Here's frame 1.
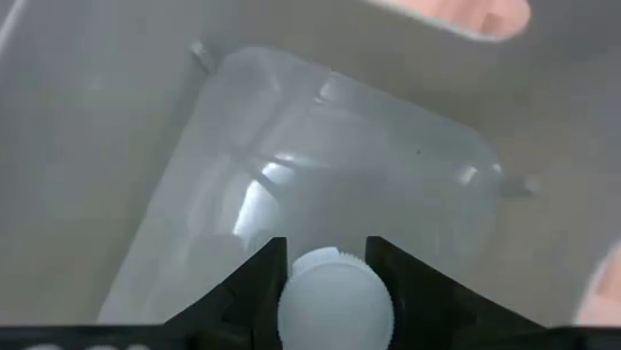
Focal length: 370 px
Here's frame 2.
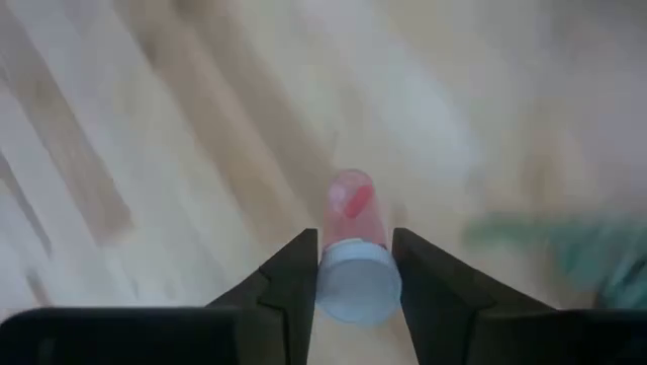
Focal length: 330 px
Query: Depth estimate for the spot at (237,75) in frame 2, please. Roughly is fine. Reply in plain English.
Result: The camera is separated from the spot at (237,75) in frame 2 by 264 millimetres.
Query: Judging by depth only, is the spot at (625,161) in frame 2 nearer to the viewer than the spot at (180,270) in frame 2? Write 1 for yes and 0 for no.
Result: 1
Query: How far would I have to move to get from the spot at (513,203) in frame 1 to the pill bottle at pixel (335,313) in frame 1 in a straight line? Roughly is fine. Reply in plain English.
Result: Measured point to point, the spot at (513,203) in frame 1 and the pill bottle at pixel (335,313) in frame 1 are 87 millimetres apart.
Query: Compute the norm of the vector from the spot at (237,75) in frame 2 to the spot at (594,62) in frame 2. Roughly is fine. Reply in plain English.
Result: The spot at (237,75) in frame 2 and the spot at (594,62) in frame 2 sit about 255 millimetres from each other.
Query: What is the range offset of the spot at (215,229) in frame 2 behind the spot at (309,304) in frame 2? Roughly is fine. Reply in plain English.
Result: Behind the spot at (309,304) in frame 2, at a greater camera distance, sits the spot at (215,229) in frame 2, by 181 millimetres.
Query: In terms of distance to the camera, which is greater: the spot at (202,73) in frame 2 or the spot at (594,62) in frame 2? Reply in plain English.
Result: Given the spot at (202,73) in frame 2 and the spot at (594,62) in frame 2, the farther one from the lens is the spot at (202,73) in frame 2.
